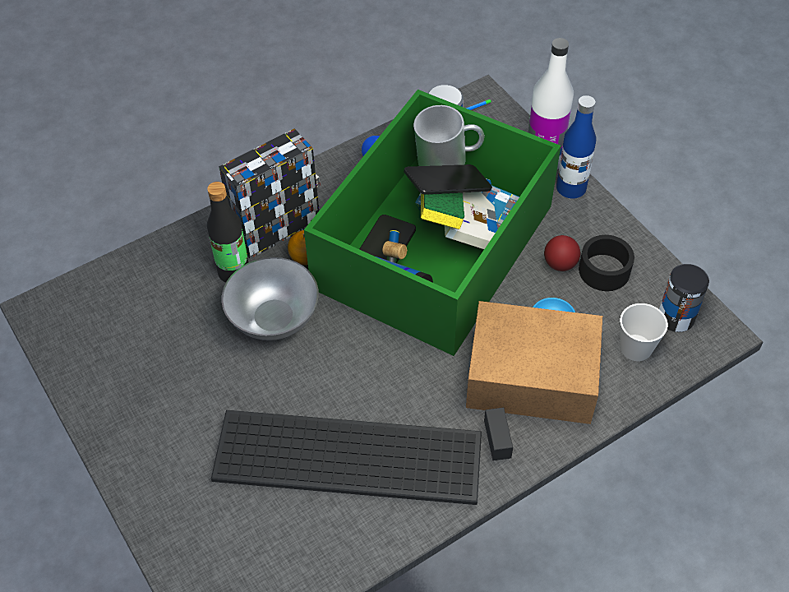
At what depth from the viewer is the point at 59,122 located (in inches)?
140.24

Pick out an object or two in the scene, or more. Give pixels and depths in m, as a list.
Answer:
- cylinder (394, 250): 1.979 m
- bottle (552, 99): 2.019 m

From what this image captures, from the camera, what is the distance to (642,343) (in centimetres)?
184.6

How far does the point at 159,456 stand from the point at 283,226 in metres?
0.499

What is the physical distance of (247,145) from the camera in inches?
137.51

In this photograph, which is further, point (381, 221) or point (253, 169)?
point (381, 221)

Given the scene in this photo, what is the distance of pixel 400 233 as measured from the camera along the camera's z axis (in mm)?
2073

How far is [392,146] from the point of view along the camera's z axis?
2.053 metres

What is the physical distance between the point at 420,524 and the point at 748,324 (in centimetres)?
166.4

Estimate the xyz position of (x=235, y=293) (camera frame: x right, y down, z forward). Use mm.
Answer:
(-287, -5, 1962)

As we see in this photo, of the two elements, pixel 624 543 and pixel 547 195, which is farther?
pixel 624 543

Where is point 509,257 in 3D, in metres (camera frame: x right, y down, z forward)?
(0.211, -0.070, 1.992)

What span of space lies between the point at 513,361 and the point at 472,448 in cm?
15.9

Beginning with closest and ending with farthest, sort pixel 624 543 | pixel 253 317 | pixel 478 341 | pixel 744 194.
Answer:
pixel 478 341, pixel 253 317, pixel 624 543, pixel 744 194

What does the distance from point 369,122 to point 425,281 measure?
1833 millimetres

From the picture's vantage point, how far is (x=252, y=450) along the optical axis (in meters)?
1.795

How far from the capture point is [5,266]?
3.212 m

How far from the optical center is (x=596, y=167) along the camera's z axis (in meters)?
3.423
